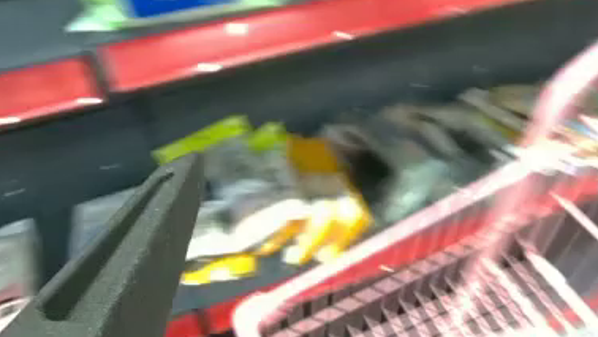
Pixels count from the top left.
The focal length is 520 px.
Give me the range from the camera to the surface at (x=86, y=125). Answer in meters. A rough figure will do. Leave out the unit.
0.86
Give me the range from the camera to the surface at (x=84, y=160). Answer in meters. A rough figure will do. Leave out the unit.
0.90
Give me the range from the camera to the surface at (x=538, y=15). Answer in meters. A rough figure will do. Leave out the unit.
0.96
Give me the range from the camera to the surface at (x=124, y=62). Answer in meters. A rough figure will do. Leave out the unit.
0.50
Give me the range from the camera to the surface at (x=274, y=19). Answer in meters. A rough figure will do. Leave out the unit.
0.52
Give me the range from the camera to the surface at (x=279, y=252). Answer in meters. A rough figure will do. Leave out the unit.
0.83
